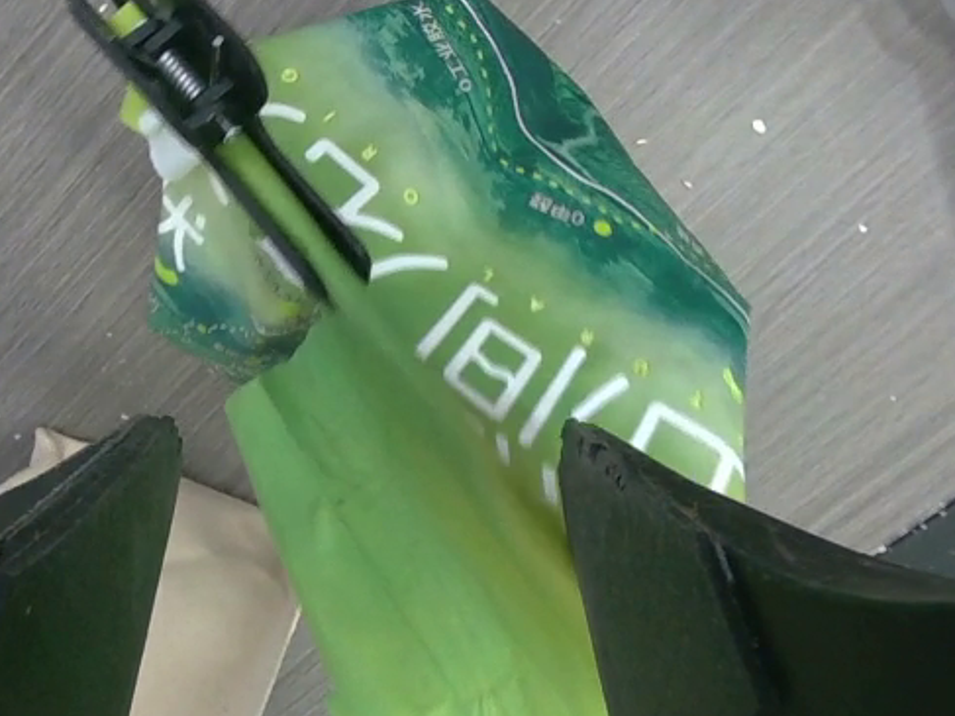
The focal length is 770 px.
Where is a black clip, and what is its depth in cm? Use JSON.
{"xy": [189, 63], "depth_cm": 14.5}
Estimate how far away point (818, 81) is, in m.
0.304
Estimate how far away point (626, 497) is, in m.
0.108
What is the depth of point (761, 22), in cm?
30.0
